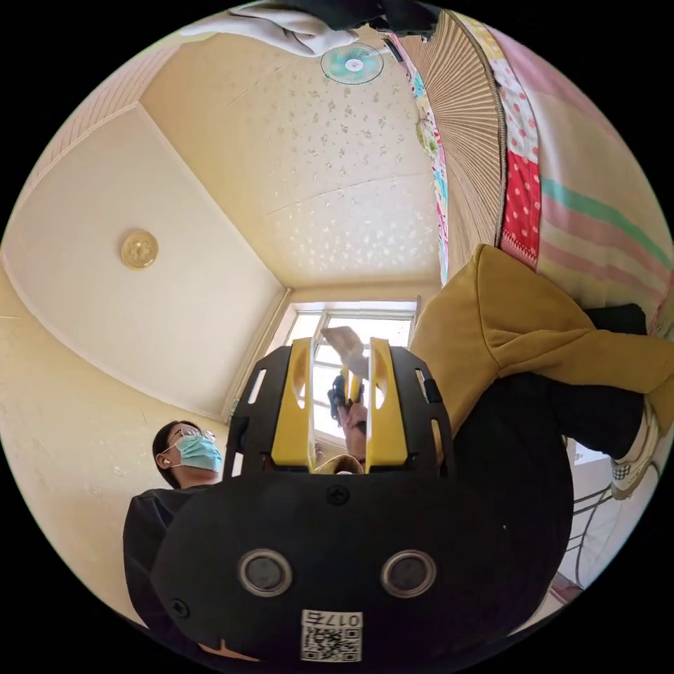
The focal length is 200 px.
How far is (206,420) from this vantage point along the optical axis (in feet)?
8.00

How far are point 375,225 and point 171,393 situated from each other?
11.451 feet

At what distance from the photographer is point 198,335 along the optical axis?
2460 millimetres

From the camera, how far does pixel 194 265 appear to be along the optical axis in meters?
2.22

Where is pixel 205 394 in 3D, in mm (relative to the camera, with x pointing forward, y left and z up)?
(2623, 2048, -757)

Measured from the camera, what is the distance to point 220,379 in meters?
2.85

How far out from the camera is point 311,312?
3.60 m

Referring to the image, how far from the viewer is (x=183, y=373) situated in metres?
2.31

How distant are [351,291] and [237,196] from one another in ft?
7.30

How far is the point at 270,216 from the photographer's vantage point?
2275mm

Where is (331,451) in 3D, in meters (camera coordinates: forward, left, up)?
(2.226, 0.064, -1.305)

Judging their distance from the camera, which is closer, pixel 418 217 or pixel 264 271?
pixel 418 217

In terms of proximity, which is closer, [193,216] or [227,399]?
[193,216]

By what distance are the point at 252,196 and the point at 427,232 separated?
223.9 centimetres

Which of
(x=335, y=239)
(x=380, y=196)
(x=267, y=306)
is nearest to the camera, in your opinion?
(x=380, y=196)

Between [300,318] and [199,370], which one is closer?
[199,370]

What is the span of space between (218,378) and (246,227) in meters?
2.40

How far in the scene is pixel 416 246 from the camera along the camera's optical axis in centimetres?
214.9

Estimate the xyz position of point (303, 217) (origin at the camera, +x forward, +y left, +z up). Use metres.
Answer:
(2.210, 0.427, 1.632)

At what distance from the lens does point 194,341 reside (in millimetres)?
2419

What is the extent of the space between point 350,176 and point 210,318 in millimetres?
2625

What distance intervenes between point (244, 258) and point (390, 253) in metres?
2.30

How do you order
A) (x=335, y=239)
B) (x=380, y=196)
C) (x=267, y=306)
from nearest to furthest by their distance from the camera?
(x=380, y=196) < (x=335, y=239) < (x=267, y=306)
